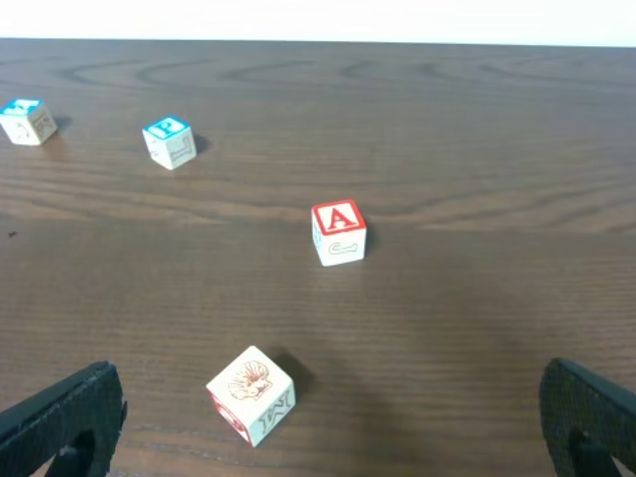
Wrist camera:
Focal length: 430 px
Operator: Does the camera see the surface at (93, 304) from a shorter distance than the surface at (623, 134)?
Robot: yep
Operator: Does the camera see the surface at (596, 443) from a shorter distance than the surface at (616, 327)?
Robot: yep
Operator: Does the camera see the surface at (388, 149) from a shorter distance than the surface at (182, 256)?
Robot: nope
